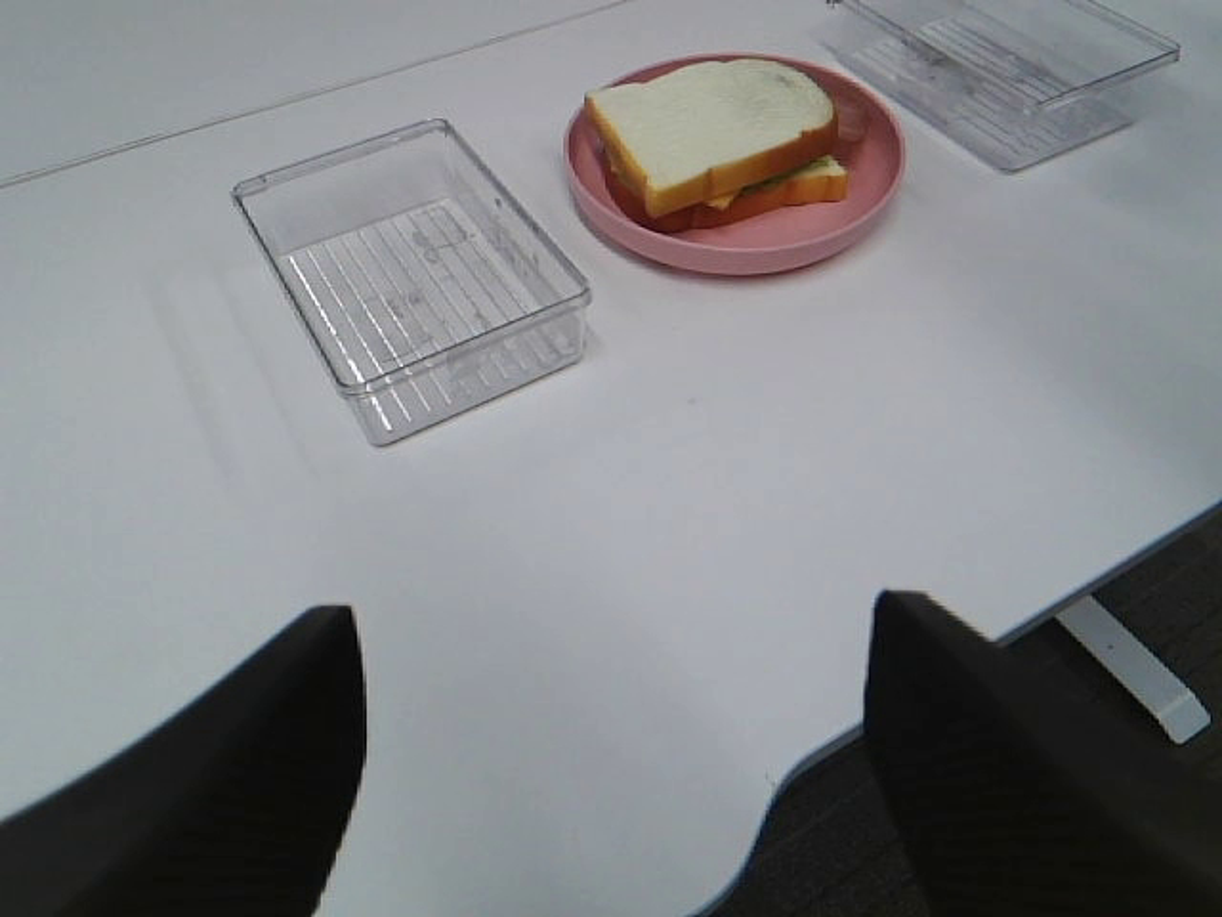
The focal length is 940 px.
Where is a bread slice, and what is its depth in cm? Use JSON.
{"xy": [711, 128], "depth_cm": 55.9}
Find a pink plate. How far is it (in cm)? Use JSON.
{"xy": [791, 237], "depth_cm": 56.3}
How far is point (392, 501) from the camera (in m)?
0.45
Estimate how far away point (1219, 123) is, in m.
0.64
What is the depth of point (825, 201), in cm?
58.4
